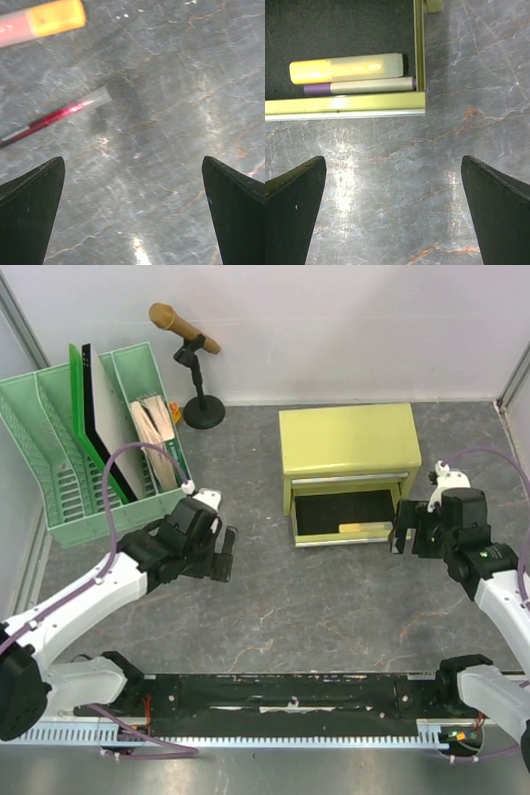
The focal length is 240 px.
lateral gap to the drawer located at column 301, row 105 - Left 0.081 metres
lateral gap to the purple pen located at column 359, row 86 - Left 0.035 metres
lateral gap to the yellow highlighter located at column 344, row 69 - Left 0.050 metres
